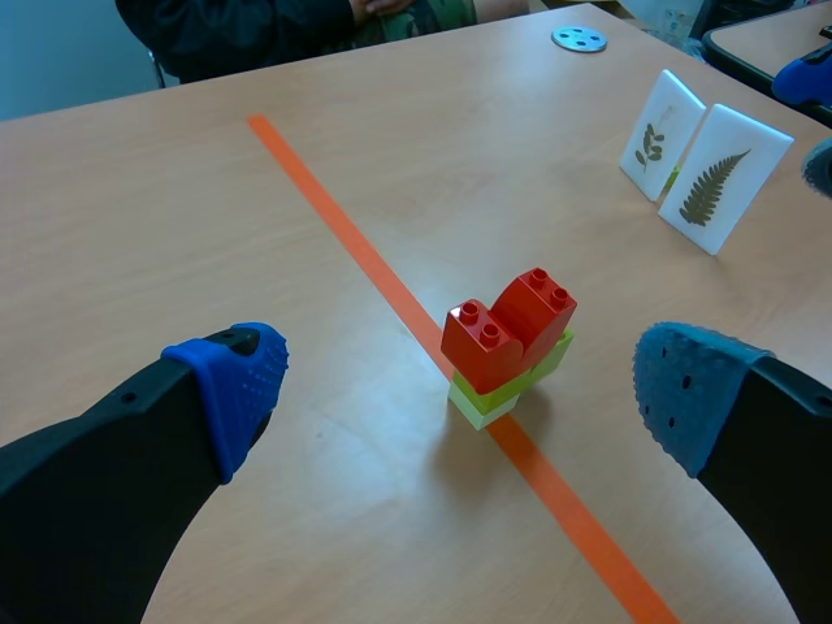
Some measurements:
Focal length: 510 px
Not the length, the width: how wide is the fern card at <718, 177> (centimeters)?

6.2 centimeters.

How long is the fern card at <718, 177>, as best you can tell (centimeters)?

10.0 centimeters.

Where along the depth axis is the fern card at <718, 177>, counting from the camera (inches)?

16.1 inches.

